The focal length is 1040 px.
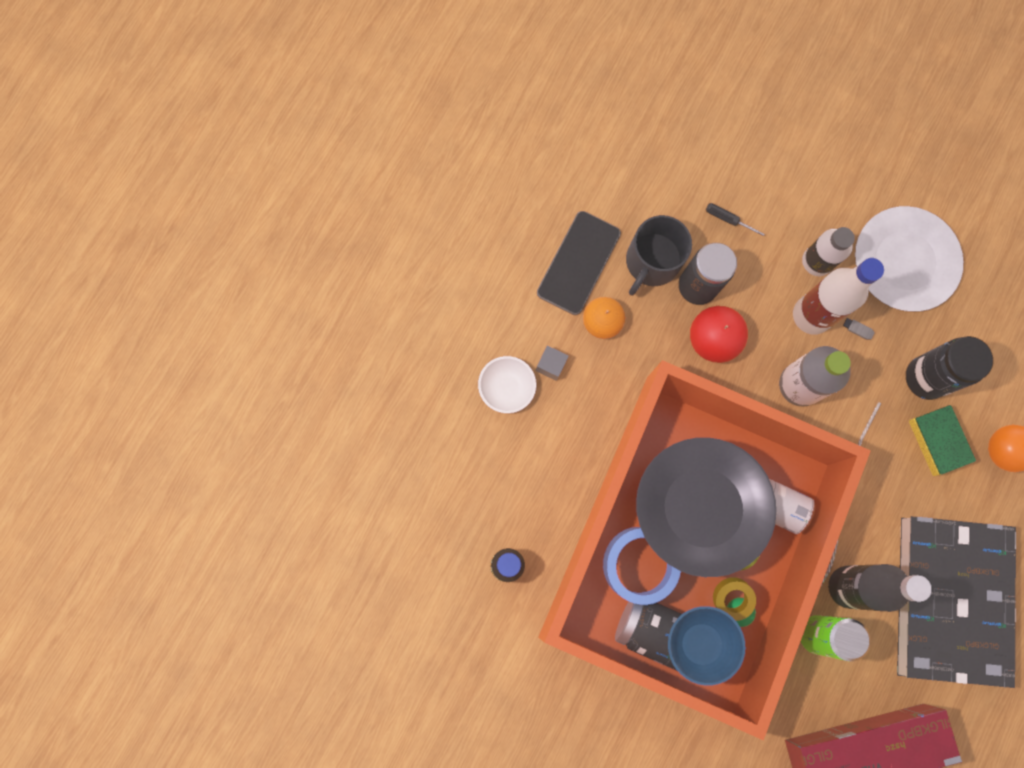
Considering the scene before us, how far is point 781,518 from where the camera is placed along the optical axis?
1.409 meters

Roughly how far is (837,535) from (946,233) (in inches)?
20.34

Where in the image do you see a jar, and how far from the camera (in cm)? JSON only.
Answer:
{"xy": [949, 367], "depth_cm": 139.2}

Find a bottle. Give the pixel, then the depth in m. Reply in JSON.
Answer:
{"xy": [836, 296], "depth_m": 1.385}

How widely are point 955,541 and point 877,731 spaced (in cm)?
28.8

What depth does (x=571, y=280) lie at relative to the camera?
60.03 inches

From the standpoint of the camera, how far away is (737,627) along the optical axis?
4.376ft

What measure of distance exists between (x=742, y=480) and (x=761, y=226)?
40.7 cm

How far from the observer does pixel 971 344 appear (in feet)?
4.571

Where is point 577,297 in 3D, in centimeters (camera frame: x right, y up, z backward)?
(9.5, 12.6, -152.0)

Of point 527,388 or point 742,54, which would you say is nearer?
point 527,388

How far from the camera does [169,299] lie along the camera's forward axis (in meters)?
1.504

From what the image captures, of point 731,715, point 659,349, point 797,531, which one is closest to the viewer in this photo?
point 731,715

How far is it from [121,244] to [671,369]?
0.811 meters

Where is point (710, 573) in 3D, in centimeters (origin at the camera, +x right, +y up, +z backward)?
(25.7, -24.6, -135.2)

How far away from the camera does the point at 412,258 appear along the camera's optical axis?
1.530 meters

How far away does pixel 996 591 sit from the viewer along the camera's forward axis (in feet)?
4.729

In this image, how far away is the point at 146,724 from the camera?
1.395 meters

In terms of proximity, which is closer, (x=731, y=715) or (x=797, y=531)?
(x=731, y=715)
